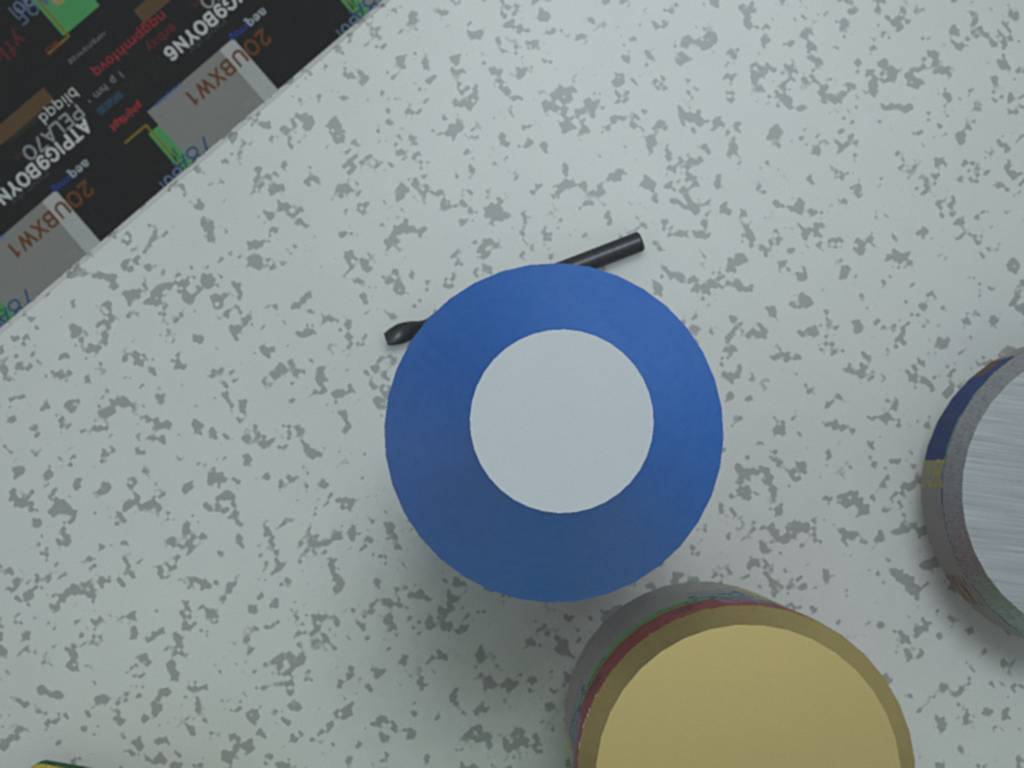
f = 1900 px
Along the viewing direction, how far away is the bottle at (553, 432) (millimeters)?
310 mm

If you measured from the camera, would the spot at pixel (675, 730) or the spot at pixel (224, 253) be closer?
The spot at pixel (675, 730)

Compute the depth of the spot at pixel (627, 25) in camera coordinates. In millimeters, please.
530 mm

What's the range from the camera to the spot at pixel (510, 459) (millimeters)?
310 mm

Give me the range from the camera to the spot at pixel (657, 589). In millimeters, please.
514 mm

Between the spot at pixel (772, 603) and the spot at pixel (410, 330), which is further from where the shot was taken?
The spot at pixel (410, 330)

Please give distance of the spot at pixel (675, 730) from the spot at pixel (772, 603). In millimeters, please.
44 mm

